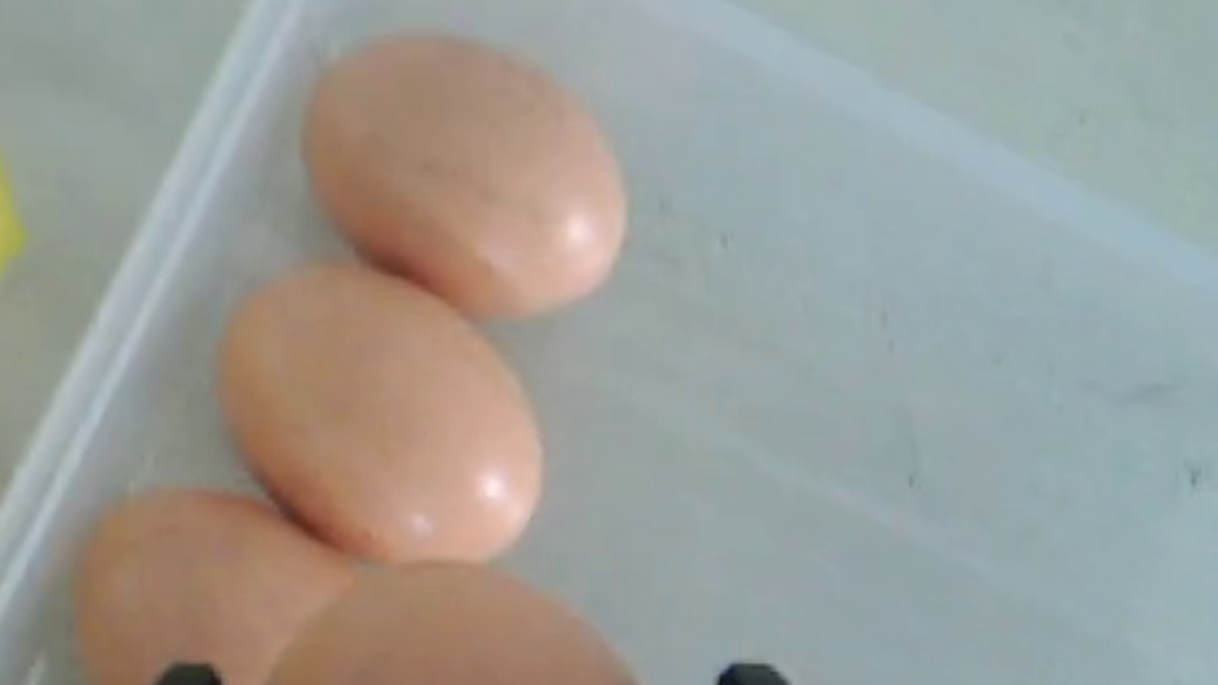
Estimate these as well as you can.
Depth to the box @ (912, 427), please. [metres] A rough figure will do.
About 0.27 m from the camera.
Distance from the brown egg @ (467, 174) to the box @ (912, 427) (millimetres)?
Best guess: 112 mm.
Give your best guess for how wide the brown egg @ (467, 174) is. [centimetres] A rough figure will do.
About 4 cm, judging by the image.
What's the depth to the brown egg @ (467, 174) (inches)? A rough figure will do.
It's about 8 in away.
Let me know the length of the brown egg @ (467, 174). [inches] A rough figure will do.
Estimated 2 in.
